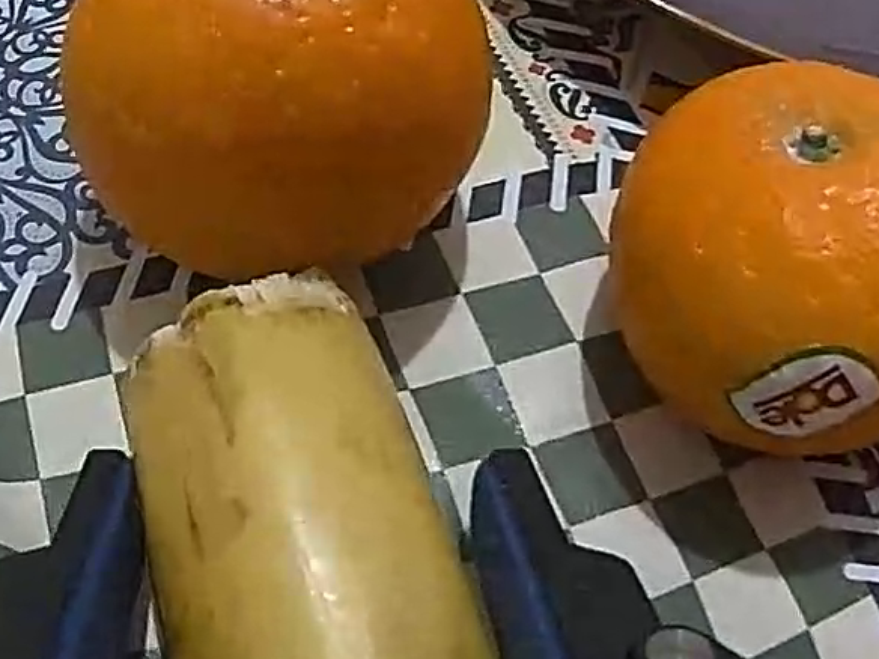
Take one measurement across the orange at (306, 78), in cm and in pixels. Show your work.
True size ≈ 6.1 cm
Endpoints: (65, 104), (489, 60)
Size in pixels = √((489 - 65)² + (104 - 60)²) = 426 px
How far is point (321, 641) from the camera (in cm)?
9.1
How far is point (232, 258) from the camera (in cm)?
13.3
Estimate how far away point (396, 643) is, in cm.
9.2
